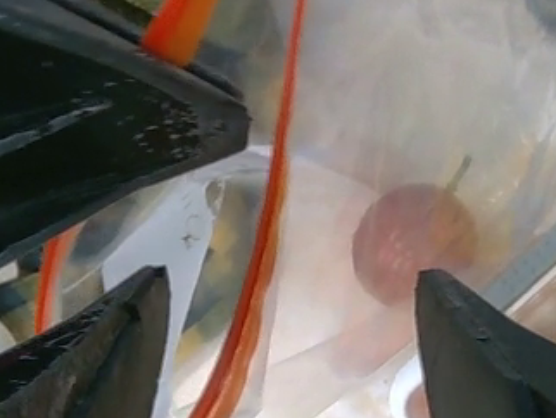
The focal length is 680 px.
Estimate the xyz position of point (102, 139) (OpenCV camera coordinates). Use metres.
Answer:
(-0.035, -0.014, 0.136)

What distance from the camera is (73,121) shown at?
129mm

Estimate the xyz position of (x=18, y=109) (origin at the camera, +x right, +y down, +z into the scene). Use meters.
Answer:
(-0.047, -0.018, 0.124)

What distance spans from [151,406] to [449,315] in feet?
0.20

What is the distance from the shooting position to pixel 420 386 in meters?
0.30

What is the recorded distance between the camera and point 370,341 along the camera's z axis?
0.39 m

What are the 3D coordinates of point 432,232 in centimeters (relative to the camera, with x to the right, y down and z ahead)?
(8.7, 1.3, 37.6)

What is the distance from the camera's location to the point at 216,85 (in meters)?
0.15

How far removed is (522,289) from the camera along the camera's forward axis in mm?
289

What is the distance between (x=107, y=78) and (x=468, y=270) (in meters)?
0.29

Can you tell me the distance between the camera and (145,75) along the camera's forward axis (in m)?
0.13

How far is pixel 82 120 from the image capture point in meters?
0.13

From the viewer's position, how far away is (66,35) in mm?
117

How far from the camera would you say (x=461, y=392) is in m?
0.11
